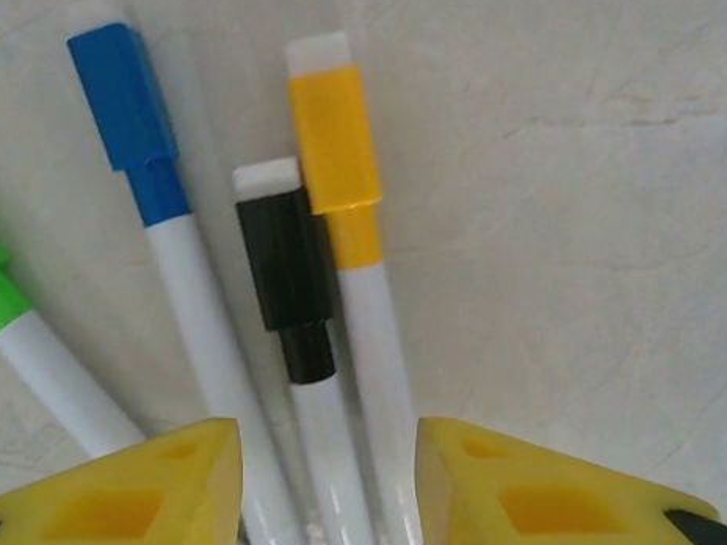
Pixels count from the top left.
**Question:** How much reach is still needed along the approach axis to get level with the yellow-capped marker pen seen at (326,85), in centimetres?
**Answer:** 3.7 centimetres

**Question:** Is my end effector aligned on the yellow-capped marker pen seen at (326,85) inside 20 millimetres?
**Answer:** Nope

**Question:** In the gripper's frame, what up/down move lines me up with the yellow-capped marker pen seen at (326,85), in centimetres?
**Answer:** Up 4.7 centimetres

